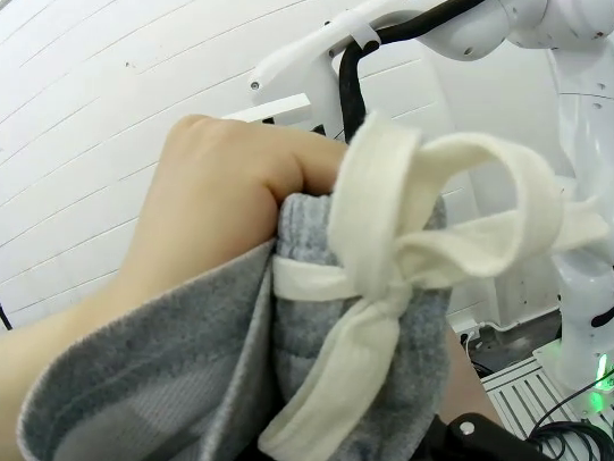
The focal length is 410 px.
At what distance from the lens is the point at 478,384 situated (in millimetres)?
599

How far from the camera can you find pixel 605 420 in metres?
0.531

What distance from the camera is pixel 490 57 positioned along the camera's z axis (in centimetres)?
144.1

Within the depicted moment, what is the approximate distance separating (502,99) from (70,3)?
1867mm

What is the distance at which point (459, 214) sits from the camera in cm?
164.6

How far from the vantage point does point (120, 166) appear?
1607mm

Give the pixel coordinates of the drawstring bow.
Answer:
(378, 284)

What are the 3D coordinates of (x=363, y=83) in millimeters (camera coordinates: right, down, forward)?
(219, -565, 1503)

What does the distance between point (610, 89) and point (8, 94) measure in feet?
7.076

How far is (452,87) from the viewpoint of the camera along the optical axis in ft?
4.878

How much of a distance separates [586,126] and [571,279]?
9.72 inches

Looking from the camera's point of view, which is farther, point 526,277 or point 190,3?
point 526,277

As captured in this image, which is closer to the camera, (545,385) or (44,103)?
(545,385)

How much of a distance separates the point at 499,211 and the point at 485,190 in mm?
120

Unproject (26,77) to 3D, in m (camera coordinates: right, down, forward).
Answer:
(-1.266, -0.709, 1.471)

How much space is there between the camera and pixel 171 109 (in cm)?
154.7

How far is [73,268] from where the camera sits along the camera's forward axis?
1.746 meters

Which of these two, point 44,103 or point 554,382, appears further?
point 44,103
